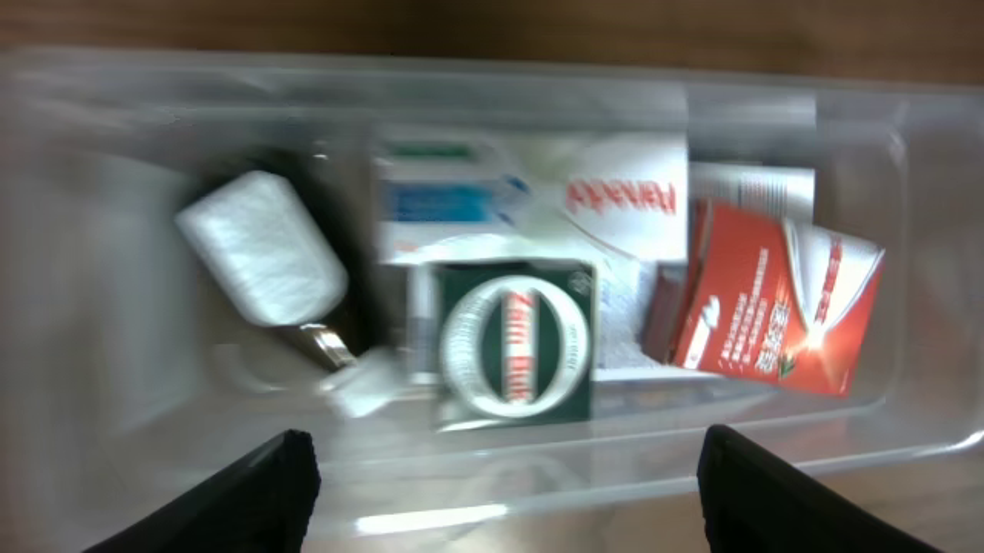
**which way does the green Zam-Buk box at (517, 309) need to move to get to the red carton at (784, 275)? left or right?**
right

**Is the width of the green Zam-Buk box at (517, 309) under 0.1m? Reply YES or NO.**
YES

